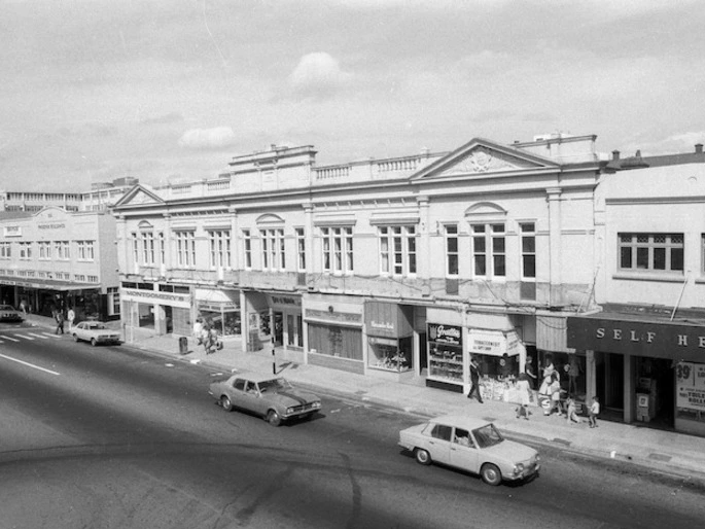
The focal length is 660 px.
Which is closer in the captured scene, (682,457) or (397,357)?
(682,457)

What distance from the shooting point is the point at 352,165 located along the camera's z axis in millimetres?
29675

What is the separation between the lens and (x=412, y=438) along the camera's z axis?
17.4 meters

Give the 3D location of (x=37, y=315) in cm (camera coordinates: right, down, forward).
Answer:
(-2703, 437, 5685)

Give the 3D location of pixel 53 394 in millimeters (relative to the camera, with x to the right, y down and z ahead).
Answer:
(-11946, 5192, 26418)

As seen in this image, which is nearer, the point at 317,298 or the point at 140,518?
the point at 140,518

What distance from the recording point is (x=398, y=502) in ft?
48.5

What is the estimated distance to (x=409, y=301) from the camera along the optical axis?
27.1m

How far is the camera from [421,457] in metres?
17.3

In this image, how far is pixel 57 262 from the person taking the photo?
54501 mm

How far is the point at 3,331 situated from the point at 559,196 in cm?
4042

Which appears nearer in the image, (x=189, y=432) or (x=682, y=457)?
(x=682, y=457)

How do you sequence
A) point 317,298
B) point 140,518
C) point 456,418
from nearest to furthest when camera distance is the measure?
point 140,518 → point 456,418 → point 317,298

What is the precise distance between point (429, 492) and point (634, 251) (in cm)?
1114

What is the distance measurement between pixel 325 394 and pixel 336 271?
6.76 meters

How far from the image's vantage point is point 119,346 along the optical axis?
39.7 metres

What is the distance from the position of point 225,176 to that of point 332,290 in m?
14.6

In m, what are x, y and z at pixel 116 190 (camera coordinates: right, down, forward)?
(-23.72, -7.41, 66.66)

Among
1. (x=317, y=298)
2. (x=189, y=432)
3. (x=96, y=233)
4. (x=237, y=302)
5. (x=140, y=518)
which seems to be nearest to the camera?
(x=140, y=518)

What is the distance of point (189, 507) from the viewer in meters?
14.9

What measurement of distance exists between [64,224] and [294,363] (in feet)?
99.3

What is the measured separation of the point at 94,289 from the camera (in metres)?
49.7

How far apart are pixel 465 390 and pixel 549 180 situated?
841 centimetres
